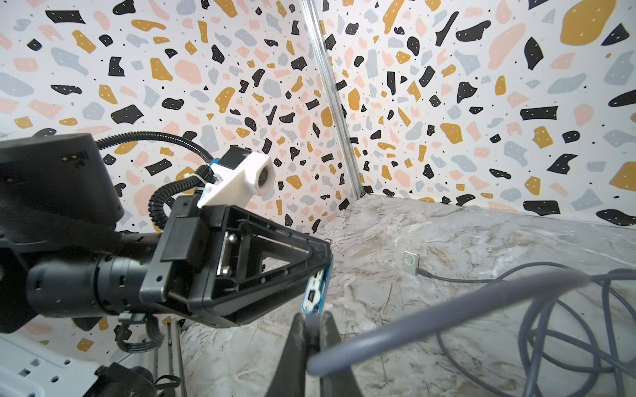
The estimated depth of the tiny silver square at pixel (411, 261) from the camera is 452 mm.
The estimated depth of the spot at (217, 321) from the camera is 146 mm.
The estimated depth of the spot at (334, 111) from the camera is 814 mm.
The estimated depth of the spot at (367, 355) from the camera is 55 mm.
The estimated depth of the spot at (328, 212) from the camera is 862 mm.
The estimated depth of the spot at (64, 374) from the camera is 262 mm.
